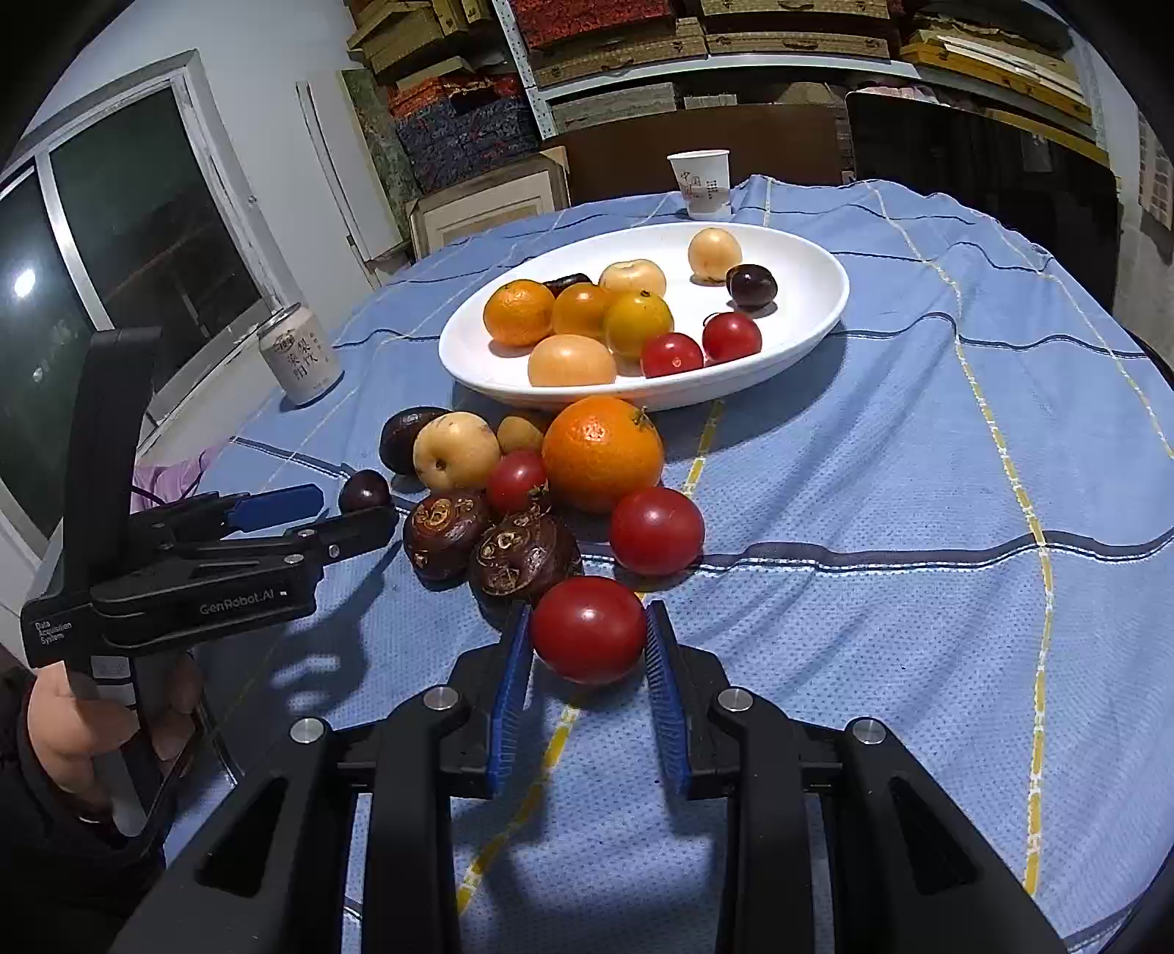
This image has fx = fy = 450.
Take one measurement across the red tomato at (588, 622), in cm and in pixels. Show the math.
Actual size ≈ 2.9 cm
Endpoints: (588, 576), (588, 685)
Apparent size = 685 - 576 = 109 px
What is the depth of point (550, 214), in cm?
61.9
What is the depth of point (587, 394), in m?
0.175
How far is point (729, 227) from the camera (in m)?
0.298
